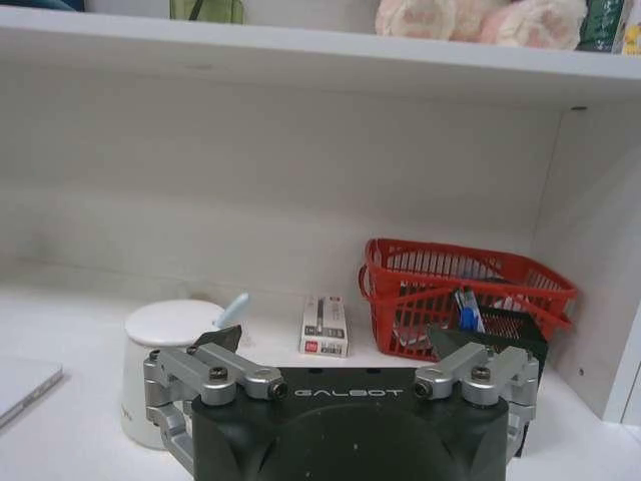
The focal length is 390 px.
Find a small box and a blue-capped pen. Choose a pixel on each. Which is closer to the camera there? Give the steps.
Small box: pixel (324, 325), depth ~ 50.4 cm
Blue-capped pen: pixel (465, 310), depth ~ 32.4 cm
Compare the depths: 32.4 < 50.4
Closer: blue-capped pen
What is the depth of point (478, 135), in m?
0.566
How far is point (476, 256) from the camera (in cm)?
59.5
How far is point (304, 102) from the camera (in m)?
0.578
